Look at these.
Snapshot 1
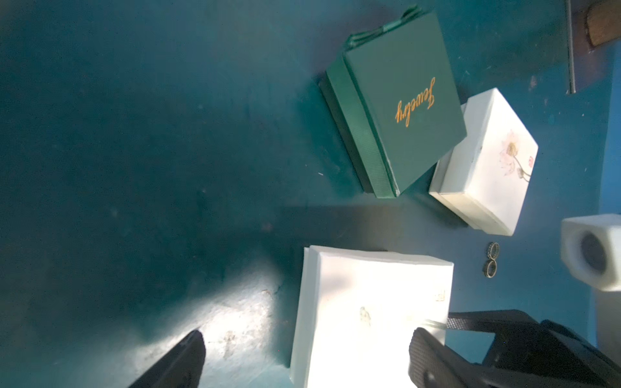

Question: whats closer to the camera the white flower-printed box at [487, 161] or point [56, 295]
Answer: point [56, 295]

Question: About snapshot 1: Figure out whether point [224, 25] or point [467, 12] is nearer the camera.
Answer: point [224, 25]

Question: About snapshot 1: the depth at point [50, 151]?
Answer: 0.094 m

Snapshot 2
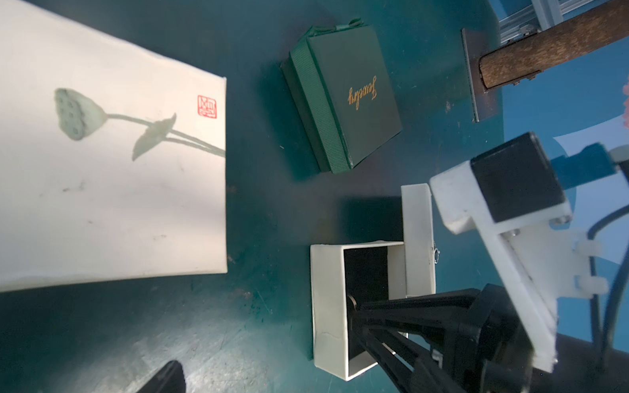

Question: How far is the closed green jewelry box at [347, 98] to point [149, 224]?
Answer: 0.145 m

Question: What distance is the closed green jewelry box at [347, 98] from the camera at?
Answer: 0.190 m

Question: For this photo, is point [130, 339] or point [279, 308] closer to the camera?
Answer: point [130, 339]

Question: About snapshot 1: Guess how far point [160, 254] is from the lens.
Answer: 0.113 m

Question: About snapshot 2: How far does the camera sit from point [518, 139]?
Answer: 0.113 m

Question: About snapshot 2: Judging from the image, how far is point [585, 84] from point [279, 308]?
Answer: 0.694 m

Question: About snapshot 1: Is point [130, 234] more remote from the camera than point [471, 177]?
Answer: no

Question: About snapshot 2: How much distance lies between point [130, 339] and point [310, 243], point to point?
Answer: 0.121 m

